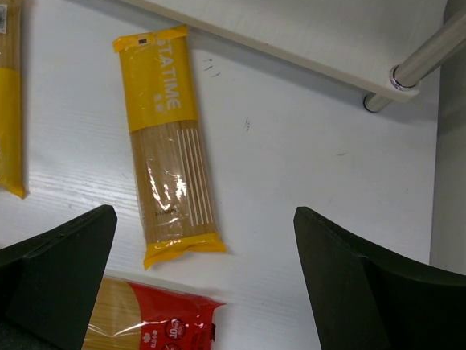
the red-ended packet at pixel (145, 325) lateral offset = 64 millimeters to the left
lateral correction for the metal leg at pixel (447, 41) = 195 millimeters to the right
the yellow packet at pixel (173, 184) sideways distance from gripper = 42 millimeters to the left
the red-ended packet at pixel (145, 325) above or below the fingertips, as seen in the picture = below
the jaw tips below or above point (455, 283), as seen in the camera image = above
